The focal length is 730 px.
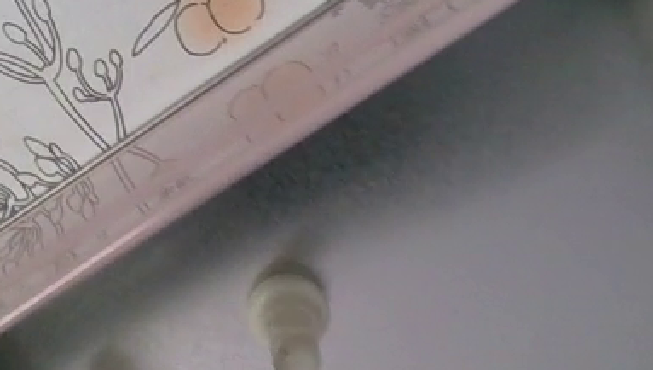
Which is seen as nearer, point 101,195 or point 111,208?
point 111,208

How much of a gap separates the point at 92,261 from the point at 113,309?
6.4cm

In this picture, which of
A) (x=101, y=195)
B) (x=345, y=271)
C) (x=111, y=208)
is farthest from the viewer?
(x=345, y=271)

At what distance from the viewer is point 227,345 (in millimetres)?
151

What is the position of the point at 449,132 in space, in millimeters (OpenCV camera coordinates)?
(23, -10, 145)

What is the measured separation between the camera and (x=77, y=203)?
13.0 centimetres

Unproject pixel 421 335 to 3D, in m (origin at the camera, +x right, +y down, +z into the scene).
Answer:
(0.019, 0.032, 0.157)

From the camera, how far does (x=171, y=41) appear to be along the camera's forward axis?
13.2 cm

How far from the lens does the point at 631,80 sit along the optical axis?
0.483ft

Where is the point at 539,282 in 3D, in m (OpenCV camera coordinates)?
(0.043, 0.020, 0.158)

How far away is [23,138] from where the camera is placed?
0.13m

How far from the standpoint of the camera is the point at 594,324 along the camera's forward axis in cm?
16.3

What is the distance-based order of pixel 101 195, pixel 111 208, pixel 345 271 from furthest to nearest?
pixel 345 271 > pixel 101 195 > pixel 111 208

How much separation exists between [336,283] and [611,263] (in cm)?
5.7

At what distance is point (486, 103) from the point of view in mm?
144

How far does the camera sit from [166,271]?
5.67 inches

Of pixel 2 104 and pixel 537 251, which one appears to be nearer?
pixel 2 104

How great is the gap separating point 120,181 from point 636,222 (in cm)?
10.3

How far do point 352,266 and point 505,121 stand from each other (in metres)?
0.04

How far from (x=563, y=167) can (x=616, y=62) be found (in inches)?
0.86

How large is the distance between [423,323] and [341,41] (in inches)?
2.51

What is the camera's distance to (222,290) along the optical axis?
147 millimetres
